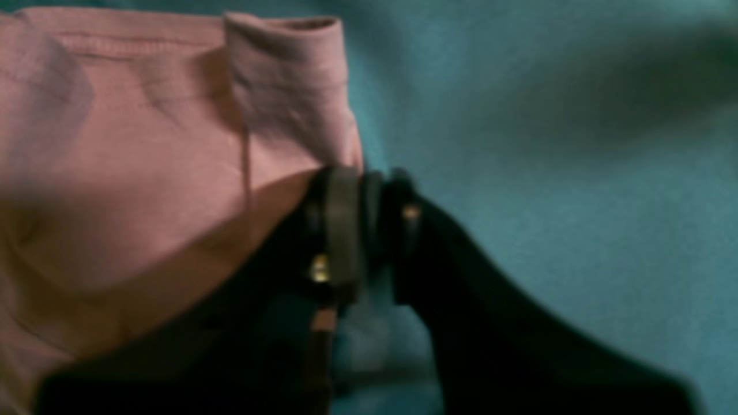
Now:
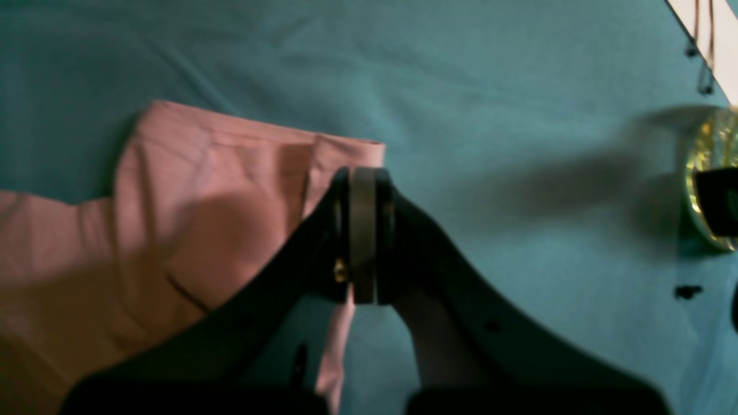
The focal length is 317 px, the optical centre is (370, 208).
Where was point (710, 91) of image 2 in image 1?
out of view
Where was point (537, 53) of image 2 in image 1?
out of view
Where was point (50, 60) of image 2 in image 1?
out of view
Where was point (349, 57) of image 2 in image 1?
out of view
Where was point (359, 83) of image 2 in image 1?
out of view
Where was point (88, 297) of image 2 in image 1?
out of view
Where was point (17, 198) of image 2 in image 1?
out of view
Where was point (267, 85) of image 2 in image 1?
out of view
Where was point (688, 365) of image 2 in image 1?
out of view
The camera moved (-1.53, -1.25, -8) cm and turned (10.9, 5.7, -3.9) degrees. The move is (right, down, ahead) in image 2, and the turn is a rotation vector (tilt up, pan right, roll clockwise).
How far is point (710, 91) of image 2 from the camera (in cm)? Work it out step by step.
Same point in image 1: out of view, so can't triangulate
Depth by eye ≈ 20.5 cm
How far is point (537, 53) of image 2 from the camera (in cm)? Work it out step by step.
Same point in image 1: out of view, so can't triangulate
Depth by eye ≈ 19.1 cm
